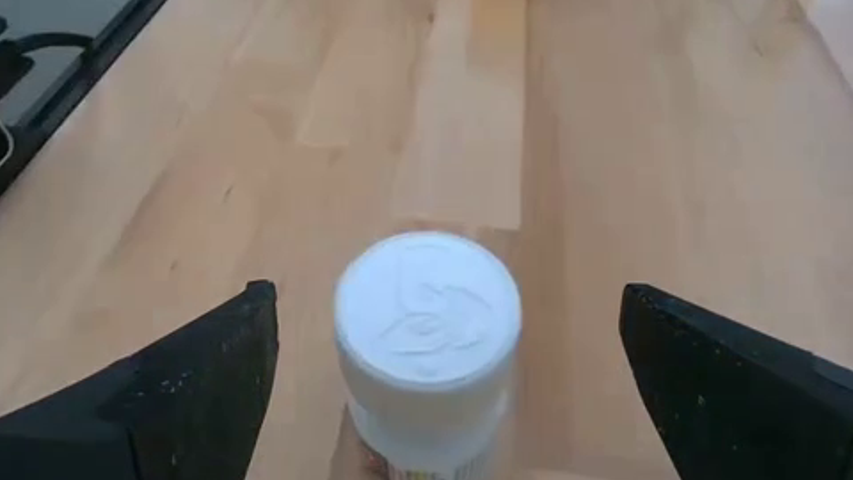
### Is the breadth of the ribbed white cap smaller than 0.5in? (Y/N)
N

### depth from camera for the ribbed white cap
In inches, please. Leave out the unit.
3.9

